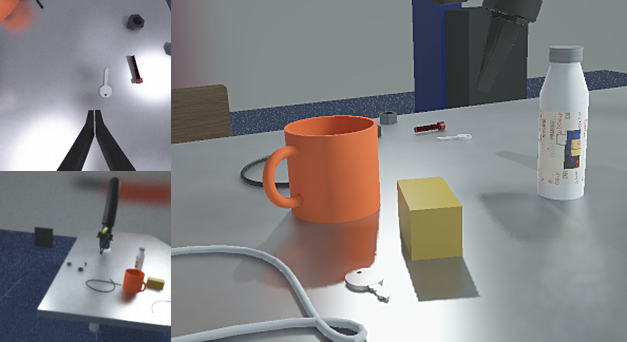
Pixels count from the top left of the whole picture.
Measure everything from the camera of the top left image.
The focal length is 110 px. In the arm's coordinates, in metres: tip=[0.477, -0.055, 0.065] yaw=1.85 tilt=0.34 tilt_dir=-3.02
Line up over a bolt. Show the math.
Bolt: at (136, 71)
Going straight down, the gripper lands at: (92, 101)
Error right in the picture ≈ 0.072 m
Error up in the picture ≈ 0.048 m
Picture right, in the arm's axes = (cos(yaw), sin(yaw)) = (cos(1.85), sin(1.85)) = (-0.276, 0.961)
Picture up, in the arm's axes = (-sin(yaw), cos(yaw)) = (-0.961, -0.276)
Move = error right × picture right + error up × picture up = 0.072 × (-0.276, 0.961) + 0.048 × (-0.961, -0.276) = (-0.066, 0.056) m
Goal = tip + move = (0.477, -0.055) + (-0.066, 0.056) = (0.411, 0.001) m
Distance to move = √((-0.066)² + 0.056²) = 0.087 m
Already lined up (within 0.02 m)? 0.087 ≥ 0.02, so no
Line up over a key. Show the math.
Key: at (106, 87)
Going straight down, the gripper lands at: (92, 101)
Error right in the picture ≈ 0.022 m
Error up in the picture ≈ 0.023 m
Picture right, in the arm's axes = (cos(yaw), sin(yaw)) = (cos(1.85), sin(1.85)) = (-0.276, 0.961)
Picture up, in the arm's axes = (-sin(yaw), cos(yaw)) = (-0.961, -0.276)
Move = error right × picture right + error up × picture up = 0.022 × (-0.276, 0.961) + 0.023 × (-0.961, -0.276) = (-0.028, 0.015) m
Goal = tip + move = (0.477, -0.055) + (-0.028, 0.015) = (0.449, -0.040) m
Distance to move = √((-0.028)² + 0.015²) = 0.032 m
Already lined up (within 0.02 m)? 0.032 ≥ 0.02, so no
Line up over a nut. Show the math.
Nut: at (136, 19)
Going straight down, the gripper lands at: (92, 101)
Error right in the picture ≈ 0.080 m
Error up in the picture ≈ 0.141 m
Picture right, in the arm's axes = (cos(yaw), sin(yaw)) = (cos(1.85), sin(1.85)) = (-0.276, 0.961)
Picture up, in the arm's axes = (-sin(yaw), cos(yaw)) = (-0.961, -0.276)
Move = error right × picture right + error up × picture up = 0.080 × (-0.276, 0.961) + 0.141 × (-0.961, -0.276) = (-0.158, 0.038) m
Goal = tip + move = (0.477, -0.055) + (-0.158, 0.038) = (0.319, -0.017) m
Distance to move = √((-0.158)² + 0.038²) = 0.163 m
Already lined up (within 0.02 m)? 0.163 ≥ 0.02, so no
